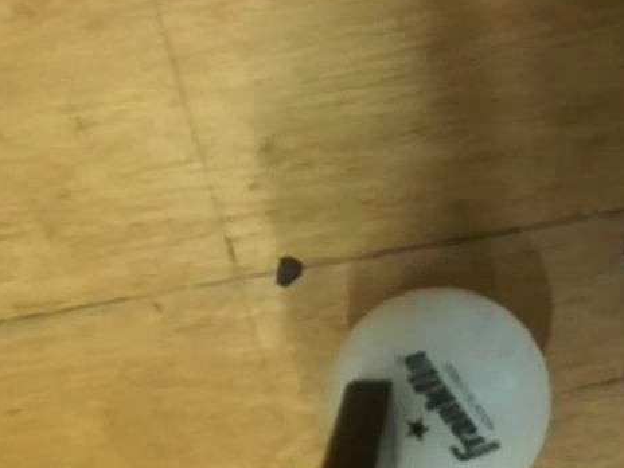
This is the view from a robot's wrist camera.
The round white plastic ball at (470, 397) sits 6.4 inches from the camera.
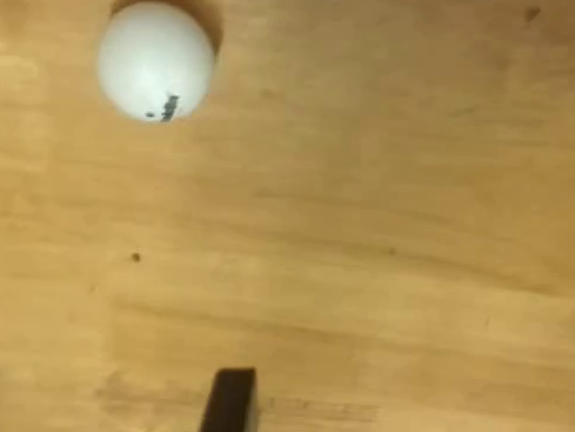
Pixel (432, 297) sits 14.9 inches from the camera.
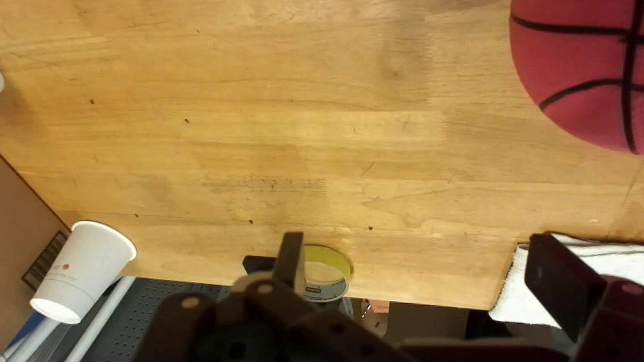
Pixel (105, 171) sits 18.7 inches from the camera.
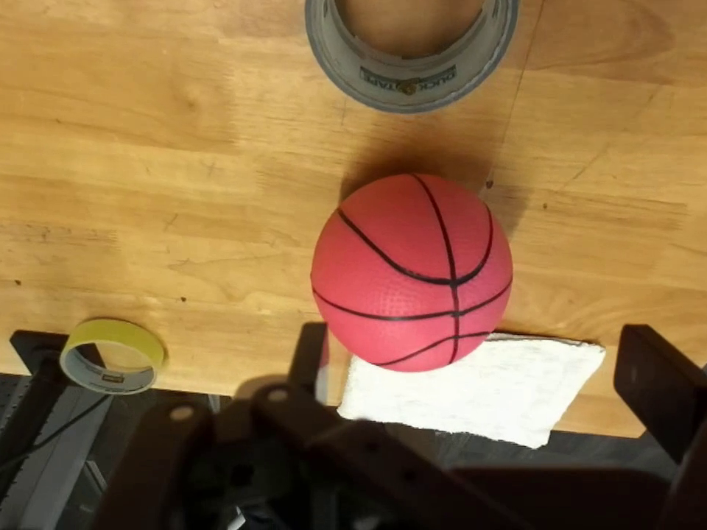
Pixel (228, 458) sits 4.3 inches from the camera.
